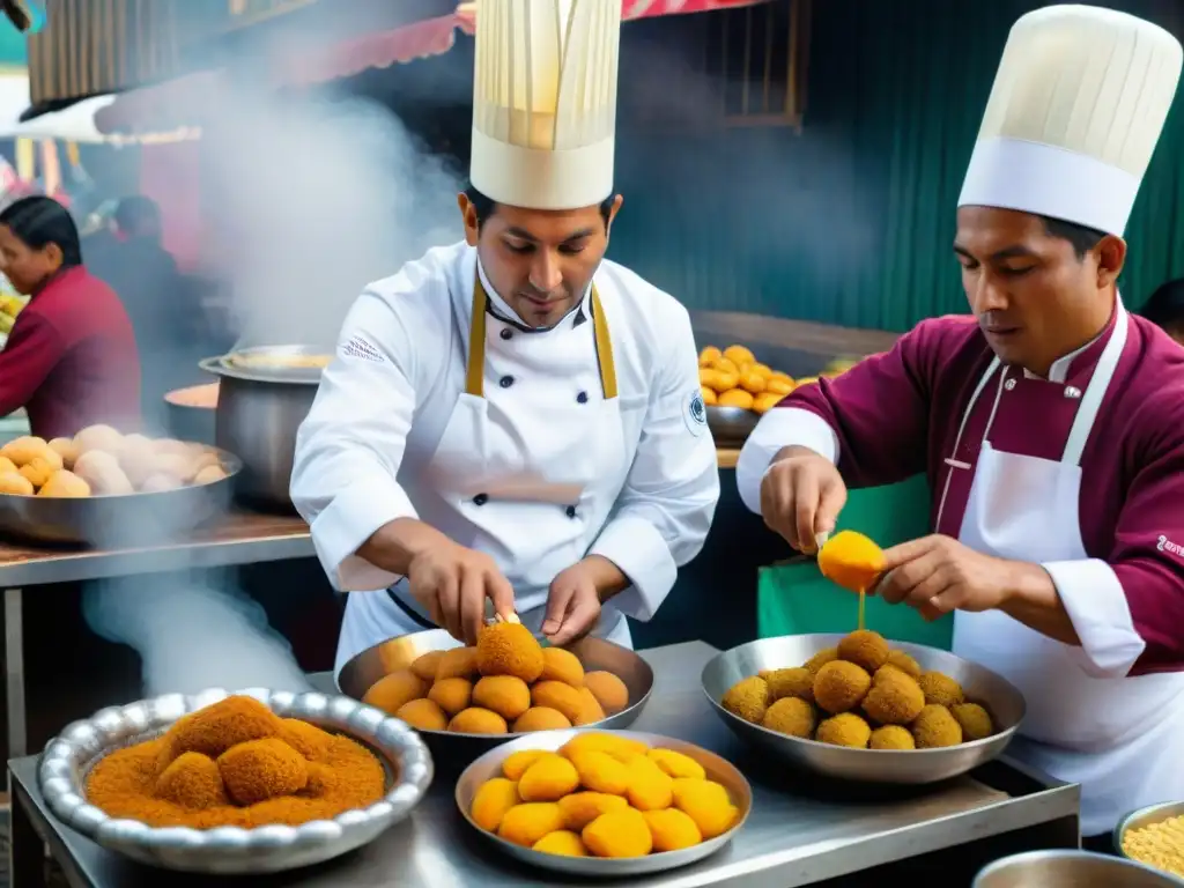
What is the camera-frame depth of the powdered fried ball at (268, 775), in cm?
123.3
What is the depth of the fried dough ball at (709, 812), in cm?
130.7
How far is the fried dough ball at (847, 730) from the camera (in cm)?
144.0
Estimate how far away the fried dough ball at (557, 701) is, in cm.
152.3
